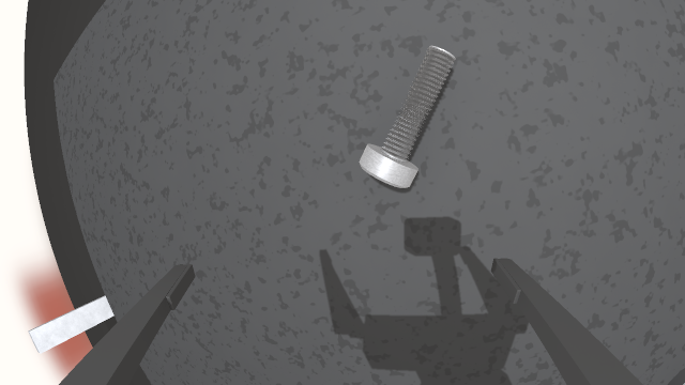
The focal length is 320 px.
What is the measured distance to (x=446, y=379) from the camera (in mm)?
242

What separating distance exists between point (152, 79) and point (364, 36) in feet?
0.803

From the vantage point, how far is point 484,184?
0.687 feet

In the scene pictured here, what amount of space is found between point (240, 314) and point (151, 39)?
0.328 m

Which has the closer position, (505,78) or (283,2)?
(505,78)

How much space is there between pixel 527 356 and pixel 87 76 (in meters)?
0.647

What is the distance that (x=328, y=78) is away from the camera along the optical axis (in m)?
0.235

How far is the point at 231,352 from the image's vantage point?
325 mm

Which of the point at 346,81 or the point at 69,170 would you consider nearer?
the point at 346,81

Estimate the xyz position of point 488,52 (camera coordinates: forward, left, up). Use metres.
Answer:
(0.192, -0.102, 0.098)

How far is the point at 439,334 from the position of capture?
9.38 inches

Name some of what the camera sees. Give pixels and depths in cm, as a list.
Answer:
- bolt (408, 123): 19.7 cm

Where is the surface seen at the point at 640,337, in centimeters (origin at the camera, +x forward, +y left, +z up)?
(17.4, -26.6, -12.9)

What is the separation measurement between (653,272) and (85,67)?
729 mm

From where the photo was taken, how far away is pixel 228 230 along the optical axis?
11.49 inches

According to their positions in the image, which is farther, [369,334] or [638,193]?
[369,334]

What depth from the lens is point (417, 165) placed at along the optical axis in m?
0.223

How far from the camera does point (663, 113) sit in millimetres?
149
